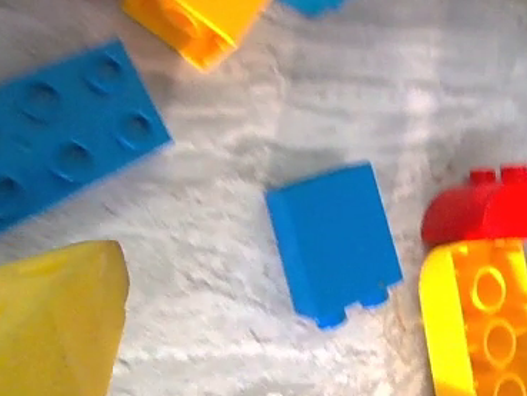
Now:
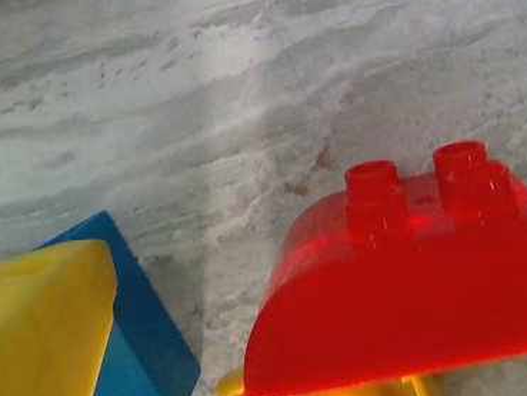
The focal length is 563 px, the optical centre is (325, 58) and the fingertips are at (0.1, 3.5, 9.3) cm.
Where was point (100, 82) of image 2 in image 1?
[357, 95]
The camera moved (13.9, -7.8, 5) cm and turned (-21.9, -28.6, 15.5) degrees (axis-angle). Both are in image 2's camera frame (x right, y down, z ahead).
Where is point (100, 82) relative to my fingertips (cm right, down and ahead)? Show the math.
In image 1: (357, 95)
Lens distortion: small
With the camera's turn undone = (357, 95) rotated by (21.9, 28.6, -15.5) degrees = (664, -201)
Parallax in x = 664 − 100 = 564 px
Pixels from centre = 664 − 325 = 339 px
Depth = (focal length × move right − pixels from centre × move ahead) / parallax = (563 × 13.9 − 339 × 5) / 564 = (7825.7 − 1695) / 564 = 6130.7 / 564 = 10.9 cm
Right of the camera = (x − centre x) × depth / focal length = (100 − 325) × 10.9 / 563 = -4.4 cm
Down from the camera = (y − centre y) × depth / focal length = (82 − 58) × 10.9 / 563 = 0.5 cm
From the fingertips = (right, down, depth) − fingertips = (-4.4, 0.5, 10.9) − (0.1, 3.5, 9.3) = (-4.5, -3.0, 1.6) cm
Between the fingers? no
